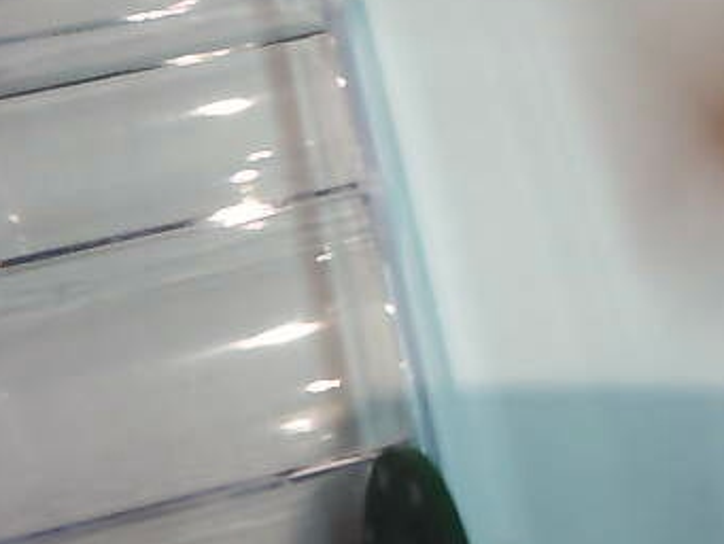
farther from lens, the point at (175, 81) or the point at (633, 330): The point at (175, 81)
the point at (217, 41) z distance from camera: 17.7 cm
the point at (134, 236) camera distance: 16.7 cm
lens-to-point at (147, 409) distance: 15.7 cm
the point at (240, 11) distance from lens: 17.9 cm
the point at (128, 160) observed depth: 17.2 cm
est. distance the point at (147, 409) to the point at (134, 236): 2.9 cm
